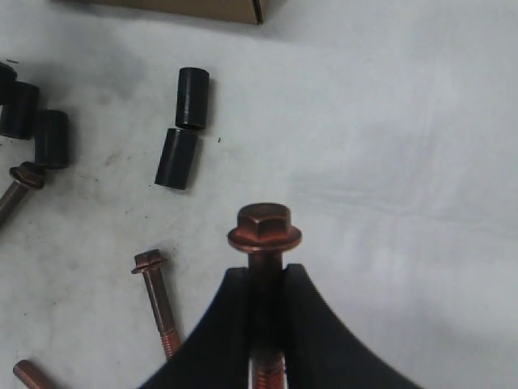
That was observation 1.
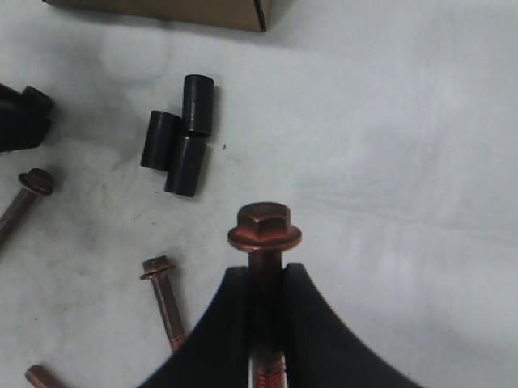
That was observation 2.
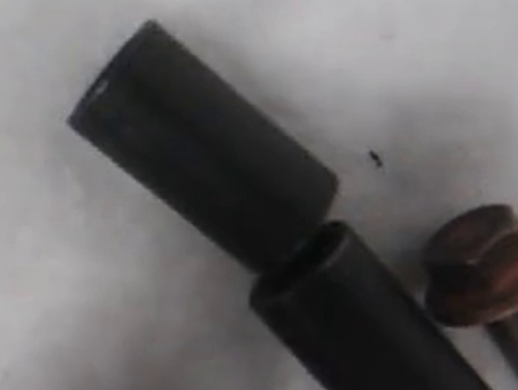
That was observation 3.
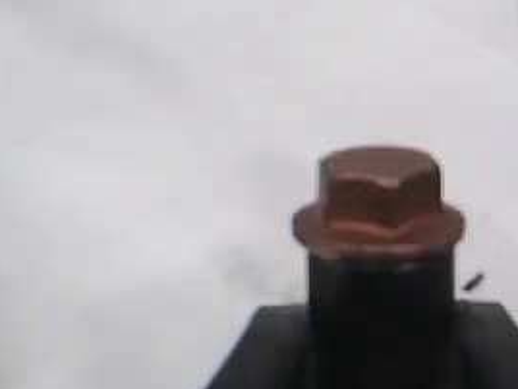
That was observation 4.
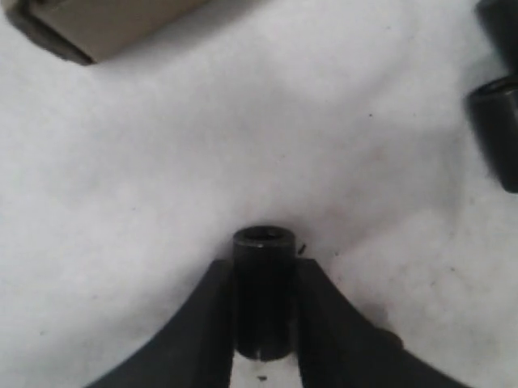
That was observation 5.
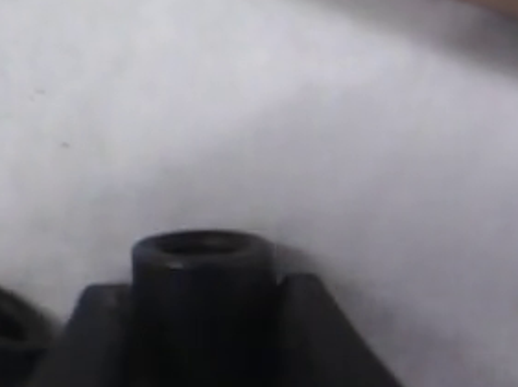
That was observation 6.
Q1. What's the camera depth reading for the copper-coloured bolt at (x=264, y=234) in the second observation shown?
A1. In camera coordinates, the copper-coloured bolt at (x=264, y=234) in the second observation shown has a depth of 9.9 cm.

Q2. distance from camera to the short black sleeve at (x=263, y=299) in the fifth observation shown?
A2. The estimated depth of the short black sleeve at (x=263, y=299) in the fifth observation shown from the camera is 10.5 cm.

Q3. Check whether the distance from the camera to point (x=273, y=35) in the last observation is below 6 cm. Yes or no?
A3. No.

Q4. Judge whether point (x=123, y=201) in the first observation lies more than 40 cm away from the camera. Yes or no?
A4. No.

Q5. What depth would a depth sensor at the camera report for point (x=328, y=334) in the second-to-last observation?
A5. Point (x=328, y=334) in the second-to-last observation lies at roughly 7.6 cm from the camera.

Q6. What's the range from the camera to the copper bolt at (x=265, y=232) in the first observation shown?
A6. The copper bolt at (x=265, y=232) in the first observation shown has a depth from the camera of 9.9 cm.

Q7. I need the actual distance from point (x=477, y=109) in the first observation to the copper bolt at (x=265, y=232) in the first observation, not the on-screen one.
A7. Straight-line distance, point (x=477, y=109) in the first observation to the copper bolt at (x=265, y=232) in the first observation: 18.6 cm.

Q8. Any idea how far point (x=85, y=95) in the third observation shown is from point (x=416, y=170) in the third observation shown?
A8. A string stretched from point (x=85, y=95) in the third observation shown to point (x=416, y=170) in the third observation shown would measure 5.8 cm.

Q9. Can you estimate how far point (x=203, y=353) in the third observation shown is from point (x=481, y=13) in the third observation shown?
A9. Straight-line distance, point (x=481, y=13) in the third observation shown to point (x=203, y=353) in the third observation shown: 7.1 cm.

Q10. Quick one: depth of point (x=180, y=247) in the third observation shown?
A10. The camera is separated from point (x=180, y=247) in the third observation shown by 15.0 cm.

